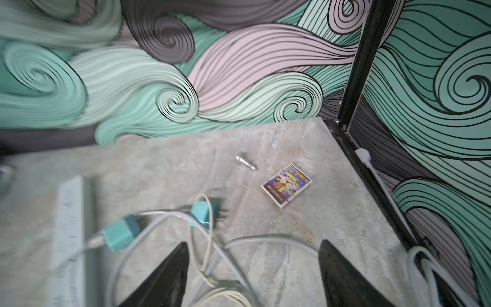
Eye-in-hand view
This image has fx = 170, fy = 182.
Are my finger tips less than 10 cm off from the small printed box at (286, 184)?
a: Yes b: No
b
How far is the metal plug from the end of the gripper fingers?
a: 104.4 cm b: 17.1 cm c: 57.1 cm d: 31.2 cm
d
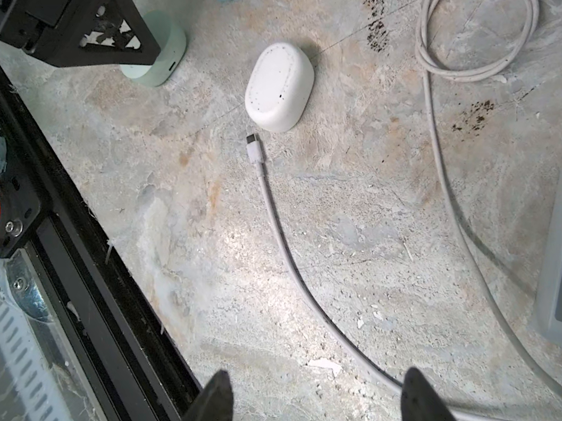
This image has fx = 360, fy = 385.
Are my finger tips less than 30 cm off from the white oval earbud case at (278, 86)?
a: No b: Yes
b
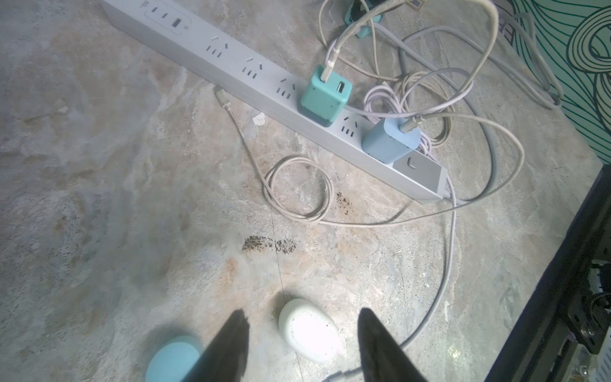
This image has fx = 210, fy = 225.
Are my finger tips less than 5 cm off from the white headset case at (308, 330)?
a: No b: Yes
a
